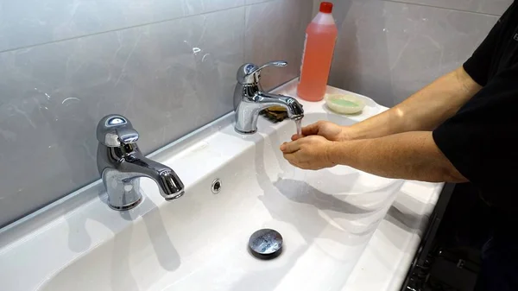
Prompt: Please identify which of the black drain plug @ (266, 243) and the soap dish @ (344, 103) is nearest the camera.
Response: the black drain plug

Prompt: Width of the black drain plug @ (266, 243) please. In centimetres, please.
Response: 6.7 cm

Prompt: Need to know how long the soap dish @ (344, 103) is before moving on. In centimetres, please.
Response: 10.5 cm

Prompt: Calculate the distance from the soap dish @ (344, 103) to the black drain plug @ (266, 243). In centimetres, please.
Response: 48.6 cm

